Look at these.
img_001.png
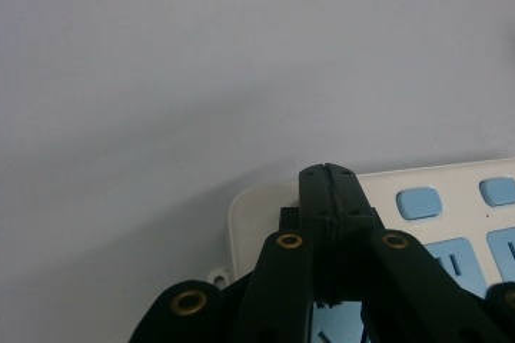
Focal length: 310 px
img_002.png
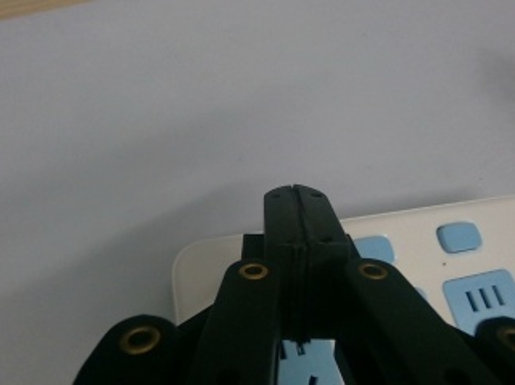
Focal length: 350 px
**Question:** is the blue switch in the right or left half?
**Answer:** Right

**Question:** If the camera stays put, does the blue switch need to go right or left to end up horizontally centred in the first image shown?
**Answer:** Left

